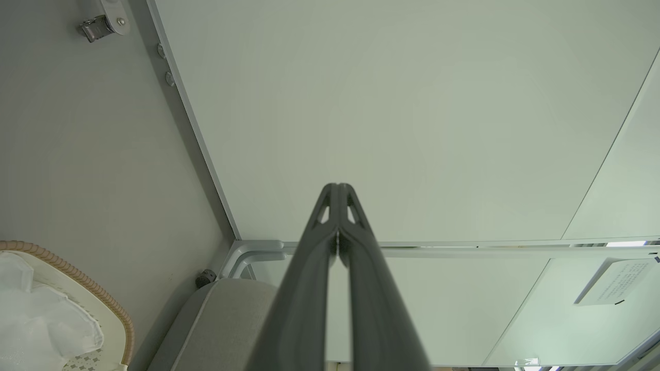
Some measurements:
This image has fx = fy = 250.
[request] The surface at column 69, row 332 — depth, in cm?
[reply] 35.5 cm
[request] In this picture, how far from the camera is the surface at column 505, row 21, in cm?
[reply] 51.3 cm
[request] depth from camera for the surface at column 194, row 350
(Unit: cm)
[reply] 57.1 cm
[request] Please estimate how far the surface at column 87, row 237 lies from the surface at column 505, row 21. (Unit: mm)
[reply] 972 mm
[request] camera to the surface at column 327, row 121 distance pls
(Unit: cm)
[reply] 67.9 cm
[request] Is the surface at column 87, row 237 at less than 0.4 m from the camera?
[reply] No
